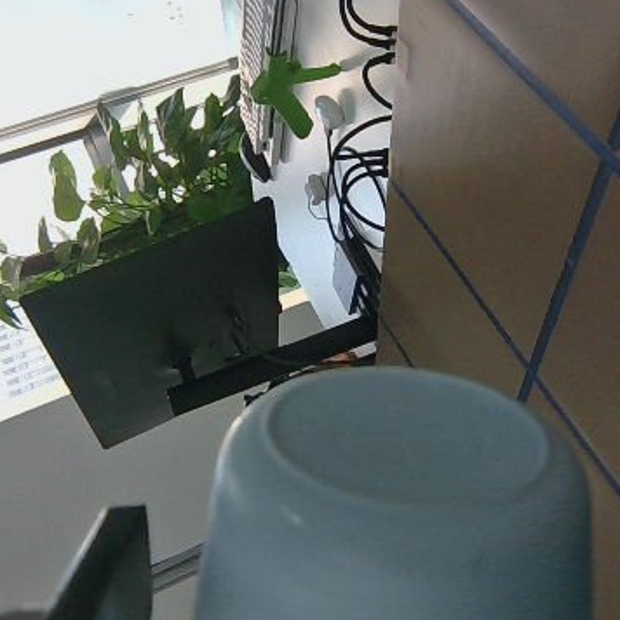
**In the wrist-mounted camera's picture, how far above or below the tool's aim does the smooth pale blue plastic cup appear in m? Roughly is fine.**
0.02 m up

